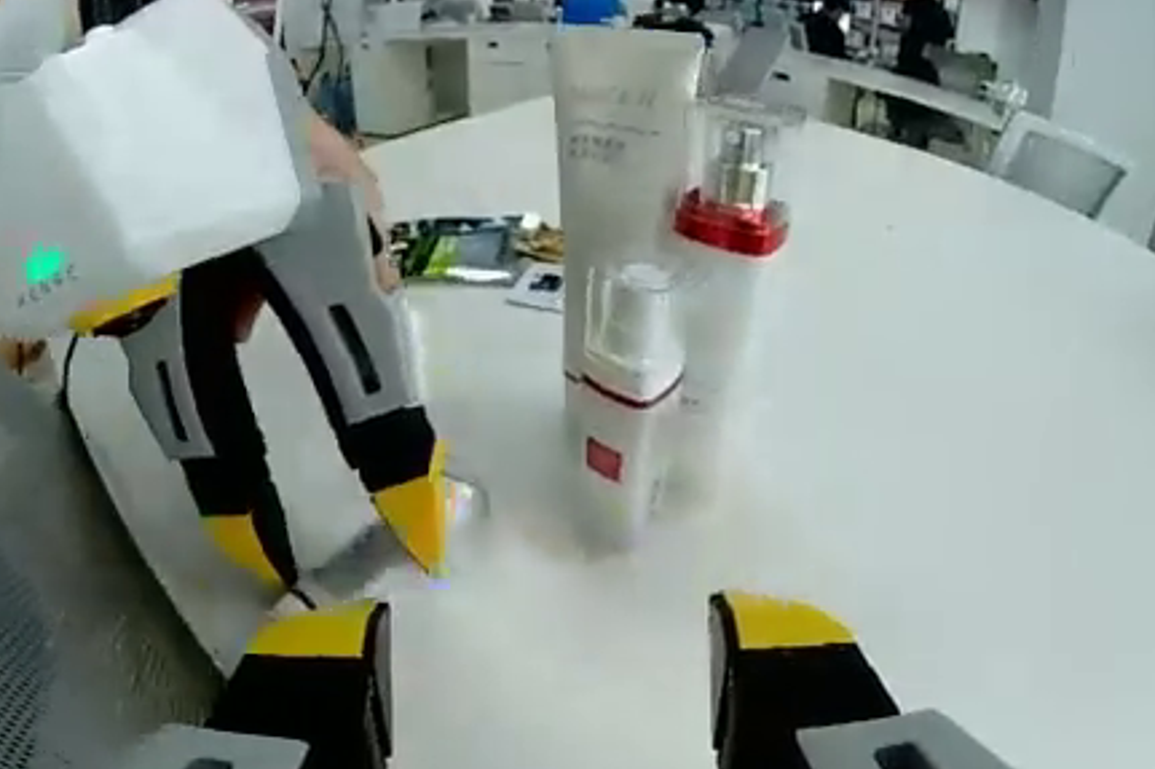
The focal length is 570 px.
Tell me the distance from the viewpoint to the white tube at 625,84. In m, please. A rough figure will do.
0.19
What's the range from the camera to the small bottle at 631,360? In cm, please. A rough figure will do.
17
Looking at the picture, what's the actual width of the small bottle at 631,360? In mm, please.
32
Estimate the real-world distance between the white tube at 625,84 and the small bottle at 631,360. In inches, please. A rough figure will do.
4
